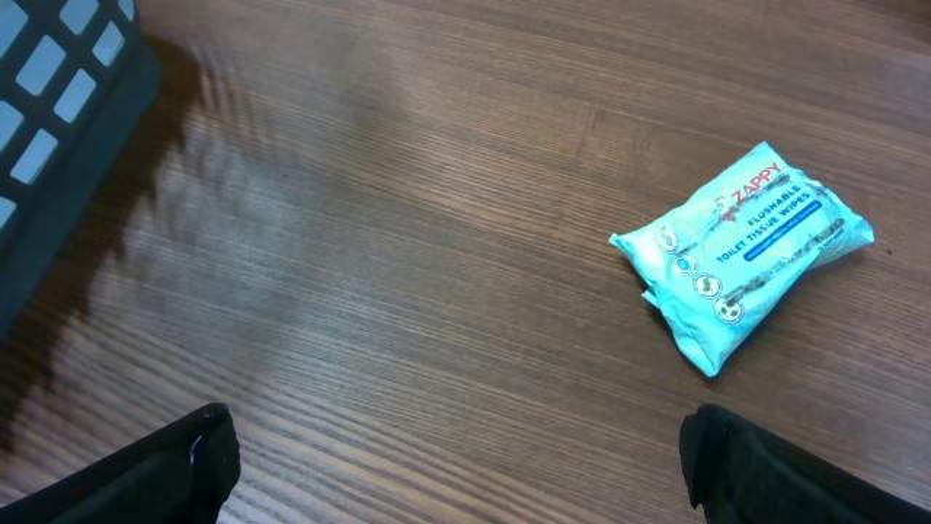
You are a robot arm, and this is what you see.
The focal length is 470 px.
Centering the tool tip on the wipes pack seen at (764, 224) calls for a sideways translation of 15.4 centimetres right.
The camera is separated from the wipes pack by 24.2 centimetres.
